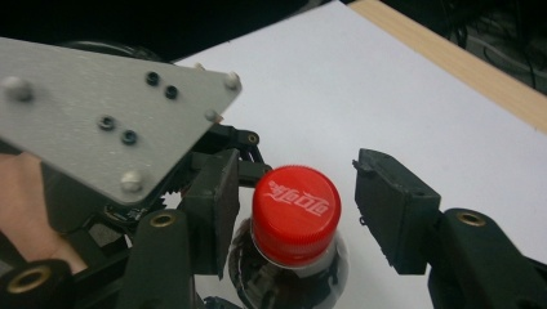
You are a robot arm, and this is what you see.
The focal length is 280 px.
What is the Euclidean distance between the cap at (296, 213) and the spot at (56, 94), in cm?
7.0 cm
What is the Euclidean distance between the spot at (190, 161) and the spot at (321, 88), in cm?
30.2 cm
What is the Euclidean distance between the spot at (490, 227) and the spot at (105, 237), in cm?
12.8 cm
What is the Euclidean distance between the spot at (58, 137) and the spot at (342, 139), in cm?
31.3 cm
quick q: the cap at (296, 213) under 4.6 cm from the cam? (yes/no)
No
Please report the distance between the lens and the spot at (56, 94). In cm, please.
6.8 cm
